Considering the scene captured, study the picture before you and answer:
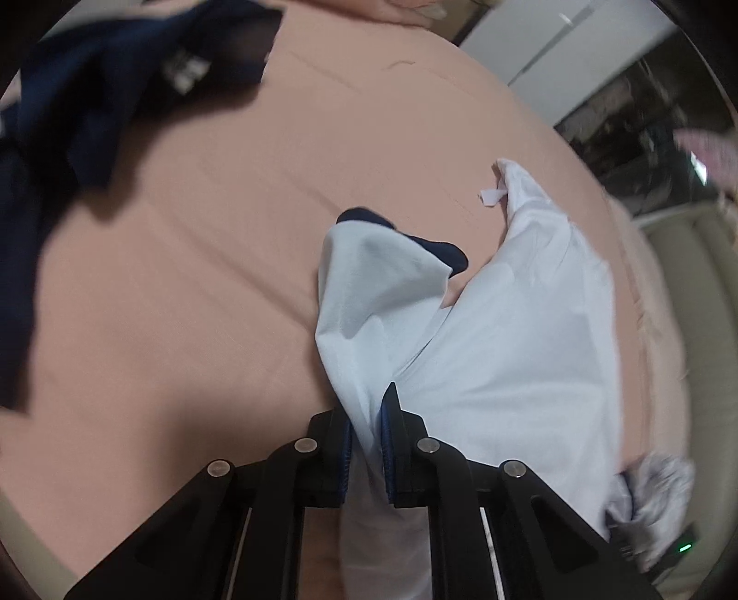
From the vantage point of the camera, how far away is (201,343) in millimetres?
109

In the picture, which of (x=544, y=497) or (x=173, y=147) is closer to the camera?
(x=544, y=497)

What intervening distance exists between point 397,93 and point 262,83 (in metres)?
0.159

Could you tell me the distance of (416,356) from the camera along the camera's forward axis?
0.488 ft

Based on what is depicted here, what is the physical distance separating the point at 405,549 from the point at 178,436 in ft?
0.389

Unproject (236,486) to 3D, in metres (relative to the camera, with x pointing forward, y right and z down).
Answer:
(0.065, -0.036, 0.047)

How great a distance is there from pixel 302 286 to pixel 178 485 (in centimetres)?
10.9

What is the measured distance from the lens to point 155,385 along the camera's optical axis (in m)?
0.095

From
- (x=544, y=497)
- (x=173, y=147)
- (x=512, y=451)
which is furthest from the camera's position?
(x=512, y=451)

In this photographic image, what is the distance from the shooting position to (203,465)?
9.3 centimetres

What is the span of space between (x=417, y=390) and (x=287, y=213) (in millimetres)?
118

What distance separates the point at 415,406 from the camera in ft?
0.470

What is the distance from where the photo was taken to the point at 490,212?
235mm

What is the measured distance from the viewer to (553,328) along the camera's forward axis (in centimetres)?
20.6

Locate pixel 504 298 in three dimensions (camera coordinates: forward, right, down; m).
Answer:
(0.180, 0.095, -0.014)

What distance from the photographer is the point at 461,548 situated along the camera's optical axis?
4.3cm

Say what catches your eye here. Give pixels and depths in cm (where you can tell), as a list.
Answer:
- dark navy garment (88, 106)
- pink bed sheet (194, 277): 11.5 cm
- grey sofa (692, 296)
- white shirt (517, 351): 17.9 cm

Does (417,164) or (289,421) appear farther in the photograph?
(417,164)
